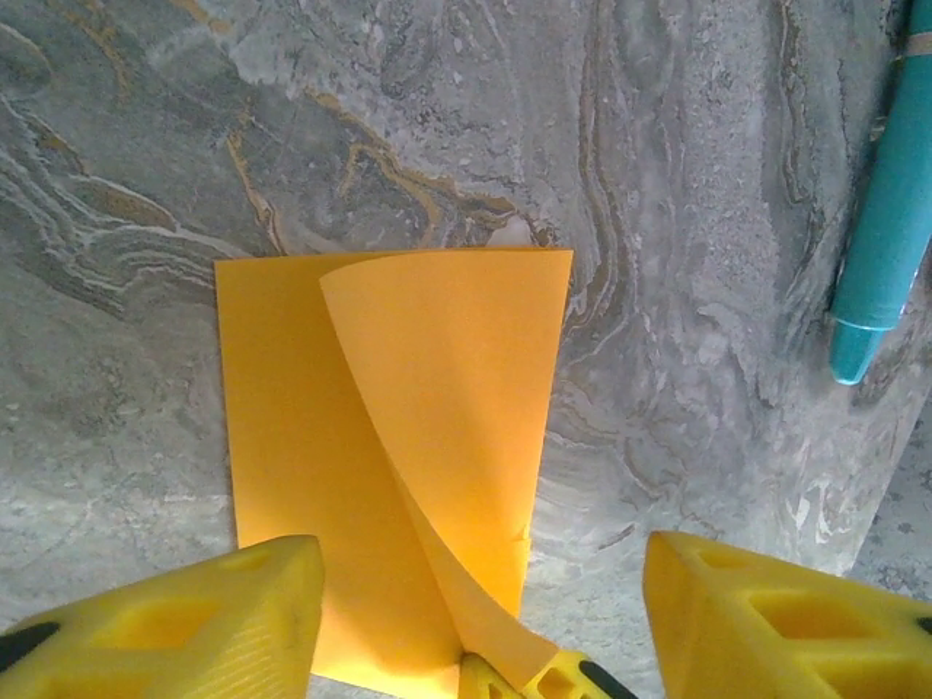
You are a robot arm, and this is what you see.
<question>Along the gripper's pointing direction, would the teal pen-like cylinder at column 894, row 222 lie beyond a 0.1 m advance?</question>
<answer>Yep.</answer>
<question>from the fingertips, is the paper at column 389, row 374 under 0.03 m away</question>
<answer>Nope.</answer>
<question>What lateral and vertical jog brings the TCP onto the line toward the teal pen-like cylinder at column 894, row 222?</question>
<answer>Right by 0.208 m and up by 0.008 m.</answer>
